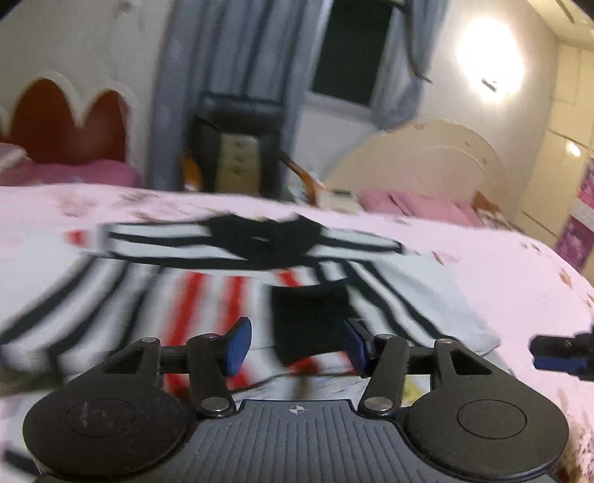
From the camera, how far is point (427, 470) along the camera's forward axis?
40 mm

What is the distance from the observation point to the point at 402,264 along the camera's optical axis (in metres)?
0.333

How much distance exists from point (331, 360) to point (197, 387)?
143 mm

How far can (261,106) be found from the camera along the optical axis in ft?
3.916

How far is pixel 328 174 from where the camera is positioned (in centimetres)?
166.8

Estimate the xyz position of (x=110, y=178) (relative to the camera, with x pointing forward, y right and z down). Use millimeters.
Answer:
(1108, -926, -387)

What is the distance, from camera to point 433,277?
0.332 m

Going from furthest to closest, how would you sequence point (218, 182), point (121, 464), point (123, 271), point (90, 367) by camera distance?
point (218, 182)
point (123, 271)
point (90, 367)
point (121, 464)

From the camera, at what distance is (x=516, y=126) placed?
5.571ft

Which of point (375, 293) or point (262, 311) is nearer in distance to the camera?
point (262, 311)

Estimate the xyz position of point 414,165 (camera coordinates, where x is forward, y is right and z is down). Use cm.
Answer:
(170.4, 79.7, -62.7)

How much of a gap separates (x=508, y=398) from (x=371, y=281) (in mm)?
247

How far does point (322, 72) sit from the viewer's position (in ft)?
4.574

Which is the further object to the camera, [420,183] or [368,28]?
[420,183]

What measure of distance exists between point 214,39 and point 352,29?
0.844 meters

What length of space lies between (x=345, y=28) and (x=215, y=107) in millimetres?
986

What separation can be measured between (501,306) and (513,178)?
2579 millimetres

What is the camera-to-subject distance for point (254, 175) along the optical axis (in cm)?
130.4

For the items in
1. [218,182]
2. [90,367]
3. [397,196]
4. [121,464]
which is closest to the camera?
[121,464]

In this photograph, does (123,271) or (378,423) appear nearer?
(378,423)

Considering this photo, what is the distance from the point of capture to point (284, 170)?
141.8 centimetres

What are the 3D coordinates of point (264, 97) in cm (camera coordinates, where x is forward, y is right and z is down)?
(126.2, -17.3, -82.3)

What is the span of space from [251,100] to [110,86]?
0.826 m
